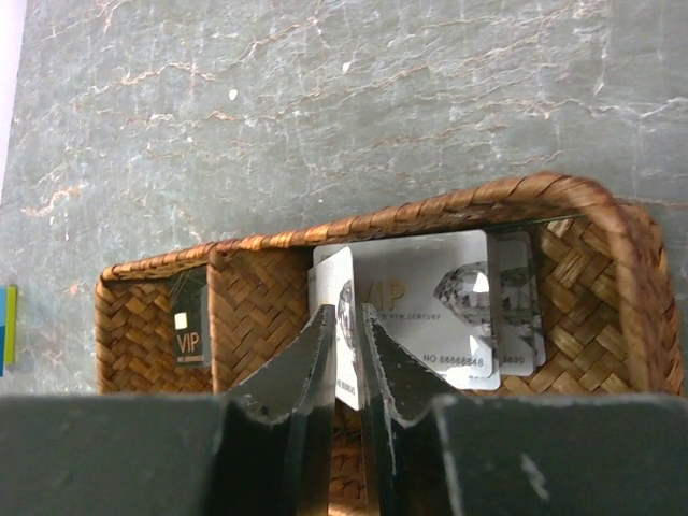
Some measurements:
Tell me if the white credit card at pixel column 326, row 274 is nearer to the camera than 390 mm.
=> yes
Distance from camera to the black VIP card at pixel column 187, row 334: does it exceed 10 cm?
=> yes
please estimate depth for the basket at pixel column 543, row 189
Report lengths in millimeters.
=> 110 mm
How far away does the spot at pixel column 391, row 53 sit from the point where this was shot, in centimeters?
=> 23.3 cm
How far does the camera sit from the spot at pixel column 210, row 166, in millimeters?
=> 327 mm
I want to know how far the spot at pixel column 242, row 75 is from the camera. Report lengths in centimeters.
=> 30.7 cm
